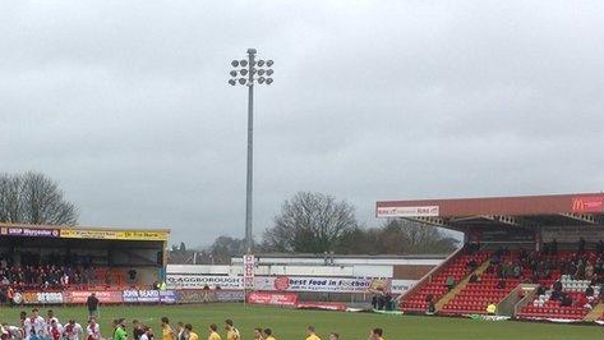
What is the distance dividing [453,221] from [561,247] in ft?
24.3

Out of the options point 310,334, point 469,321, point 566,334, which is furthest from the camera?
point 469,321

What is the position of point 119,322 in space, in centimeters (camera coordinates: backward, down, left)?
(-2846, 403, 482)

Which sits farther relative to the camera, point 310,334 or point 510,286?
point 510,286

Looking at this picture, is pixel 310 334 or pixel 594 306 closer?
pixel 310 334

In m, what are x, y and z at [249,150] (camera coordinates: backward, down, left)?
(-65.02, -1.19, 3.16)

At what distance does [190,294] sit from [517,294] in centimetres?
2410

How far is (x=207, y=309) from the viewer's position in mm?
68442

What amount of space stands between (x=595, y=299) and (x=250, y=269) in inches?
870

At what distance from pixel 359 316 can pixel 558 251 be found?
15.8 meters

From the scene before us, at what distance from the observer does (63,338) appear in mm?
30151

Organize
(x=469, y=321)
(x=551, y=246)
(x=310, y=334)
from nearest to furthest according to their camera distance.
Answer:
1. (x=310, y=334)
2. (x=469, y=321)
3. (x=551, y=246)

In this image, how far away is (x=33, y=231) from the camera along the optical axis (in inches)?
2976

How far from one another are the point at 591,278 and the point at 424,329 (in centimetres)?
1809

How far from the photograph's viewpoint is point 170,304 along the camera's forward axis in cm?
7513

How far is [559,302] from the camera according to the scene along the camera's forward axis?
63.7 meters

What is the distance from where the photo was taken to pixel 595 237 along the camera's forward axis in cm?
7053

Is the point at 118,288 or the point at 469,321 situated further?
the point at 118,288

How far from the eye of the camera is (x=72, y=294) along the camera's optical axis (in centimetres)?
6985

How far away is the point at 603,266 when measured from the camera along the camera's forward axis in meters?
66.0

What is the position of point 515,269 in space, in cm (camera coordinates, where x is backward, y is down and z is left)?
(-6984, 642, -1383)

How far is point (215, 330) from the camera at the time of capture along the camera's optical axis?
26.9m

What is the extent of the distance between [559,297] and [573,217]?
5452 mm
